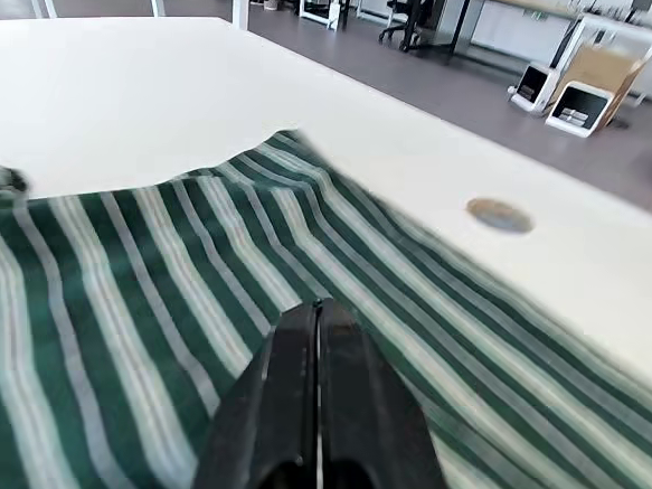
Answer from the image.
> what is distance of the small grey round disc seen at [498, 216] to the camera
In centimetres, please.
I'd estimate 28.0 centimetres.
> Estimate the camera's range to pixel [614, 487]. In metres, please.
Maybe 0.136 metres.
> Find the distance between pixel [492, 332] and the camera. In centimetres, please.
Maybe 18.8 centimetres.
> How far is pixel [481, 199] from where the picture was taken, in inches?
That's 11.6 inches.
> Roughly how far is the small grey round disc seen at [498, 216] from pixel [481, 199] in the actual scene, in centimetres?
I get 2.3 centimetres.
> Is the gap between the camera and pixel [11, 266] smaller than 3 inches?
No.
